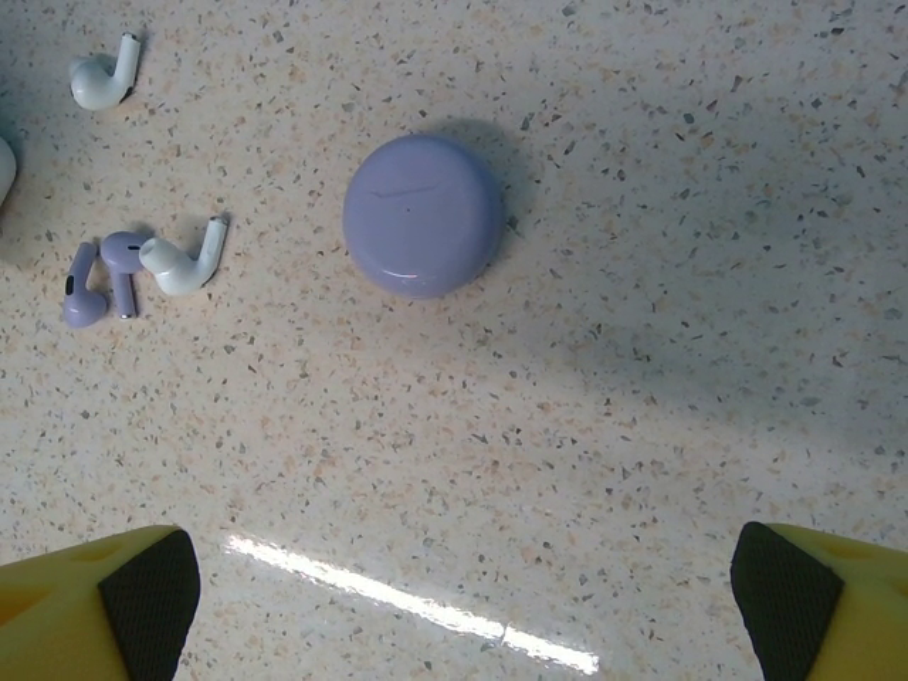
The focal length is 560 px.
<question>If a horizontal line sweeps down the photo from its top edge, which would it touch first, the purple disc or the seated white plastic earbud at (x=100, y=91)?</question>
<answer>the seated white plastic earbud</answer>
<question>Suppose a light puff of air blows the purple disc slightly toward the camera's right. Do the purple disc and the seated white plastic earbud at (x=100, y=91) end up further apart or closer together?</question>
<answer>further apart</answer>
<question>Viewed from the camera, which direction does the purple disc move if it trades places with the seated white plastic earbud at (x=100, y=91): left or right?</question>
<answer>left</answer>
